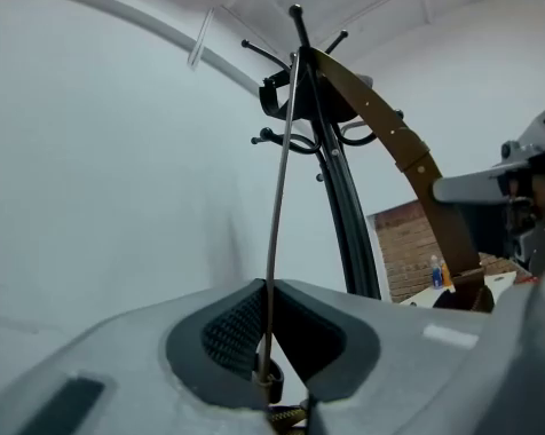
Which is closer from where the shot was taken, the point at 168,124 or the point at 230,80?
the point at 168,124

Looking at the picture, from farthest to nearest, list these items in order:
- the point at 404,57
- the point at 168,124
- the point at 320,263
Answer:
1. the point at 404,57
2. the point at 320,263
3. the point at 168,124

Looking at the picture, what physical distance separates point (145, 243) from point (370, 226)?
1545 millimetres

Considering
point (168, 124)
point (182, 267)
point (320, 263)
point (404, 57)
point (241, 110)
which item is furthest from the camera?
point (404, 57)

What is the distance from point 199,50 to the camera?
55.1 centimetres

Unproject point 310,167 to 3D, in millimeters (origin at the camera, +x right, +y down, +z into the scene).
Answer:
(272, -348, 1166)

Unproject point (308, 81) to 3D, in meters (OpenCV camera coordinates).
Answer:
(0.064, -0.233, 0.242)

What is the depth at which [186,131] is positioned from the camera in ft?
1.62

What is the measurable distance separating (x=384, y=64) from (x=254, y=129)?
1.81m

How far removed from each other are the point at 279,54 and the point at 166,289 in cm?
215.9

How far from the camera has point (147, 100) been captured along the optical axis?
1.297 ft

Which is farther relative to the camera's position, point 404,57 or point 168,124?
point 404,57

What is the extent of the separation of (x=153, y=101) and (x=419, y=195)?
0.69 meters

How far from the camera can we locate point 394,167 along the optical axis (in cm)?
124.4

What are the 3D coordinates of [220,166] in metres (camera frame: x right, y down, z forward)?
(-0.182, -0.176, 0.569)

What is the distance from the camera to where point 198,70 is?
23.08 inches

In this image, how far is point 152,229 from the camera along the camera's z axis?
0.36 meters

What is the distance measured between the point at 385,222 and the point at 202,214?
1.51 meters

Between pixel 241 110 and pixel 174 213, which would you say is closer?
pixel 174 213

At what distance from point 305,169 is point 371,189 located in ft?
2.31

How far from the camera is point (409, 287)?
3.875 feet

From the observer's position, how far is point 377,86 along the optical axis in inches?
51.98

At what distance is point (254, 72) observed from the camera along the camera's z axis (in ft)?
2.96
